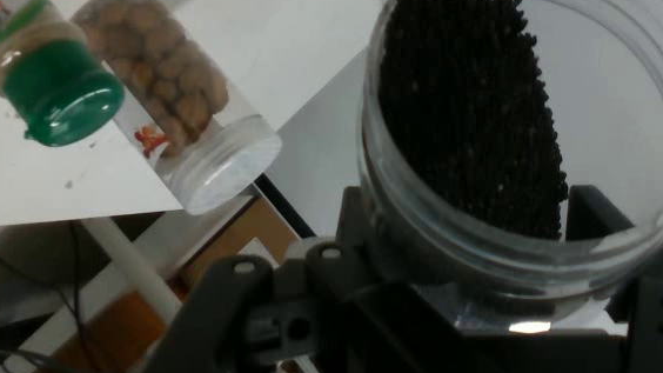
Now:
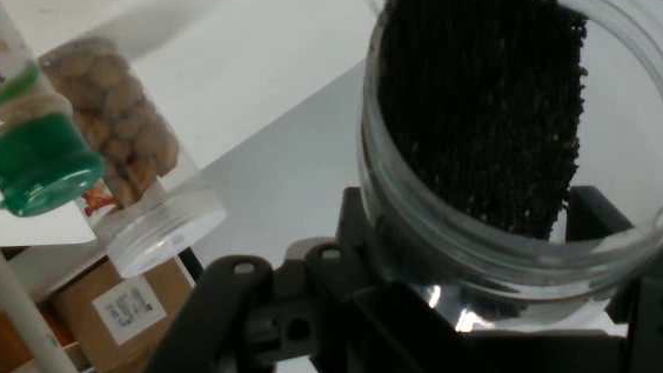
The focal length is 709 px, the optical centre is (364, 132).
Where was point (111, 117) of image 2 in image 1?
[152, 59]
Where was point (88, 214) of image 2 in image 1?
[148, 157]
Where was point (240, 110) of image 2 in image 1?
[306, 55]
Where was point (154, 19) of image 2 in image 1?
out of view
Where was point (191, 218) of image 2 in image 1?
[242, 146]
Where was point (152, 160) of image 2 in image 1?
[199, 96]
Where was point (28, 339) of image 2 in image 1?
[161, 312]
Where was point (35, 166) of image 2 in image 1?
[50, 90]
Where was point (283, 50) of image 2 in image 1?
out of view
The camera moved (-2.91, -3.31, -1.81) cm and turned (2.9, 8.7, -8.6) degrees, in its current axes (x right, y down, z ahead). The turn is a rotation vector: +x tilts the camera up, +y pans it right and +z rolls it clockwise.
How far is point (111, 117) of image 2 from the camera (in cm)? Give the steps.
Match in image 1: (152, 59)
Lens distortion: small
With the camera's turn undone = (152, 59) rotated by (-2.9, -8.7, 8.6) degrees = (42, 51)
Shift in x = 42 − 111 = -69 px
Pixels from centre = 42 − 364 = -322 px
Depth = (focal length × move right − pixels from centre × move ahead) ÷ shift = (709 × (-2.91) − (-322) × (-1.81)) ÷ (-69) = (-2063.19 − 582.82) ÷ (-69) = -2646.01 ÷ (-69) = 38.3 cm
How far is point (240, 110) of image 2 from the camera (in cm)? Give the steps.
Match in image 1: (306, 55)
Lens distortion: small
With the camera's turn undone = (306, 55) rotated by (-2.9, -8.7, 8.6) degrees = (206, 74)
Shift in y = 74 − 110 = -36 px
Pixels from centre = 74 − 132 = -58 px
Depth = (focal length × move down − pixels from centre × move ahead) ÷ shift = (709 × (-3.31) − (-58) × (-1.81)) ÷ (-36) = (-2346.79 − 104.98) ÷ (-36) = -2451.77 ÷ (-36) = 68.1 cm
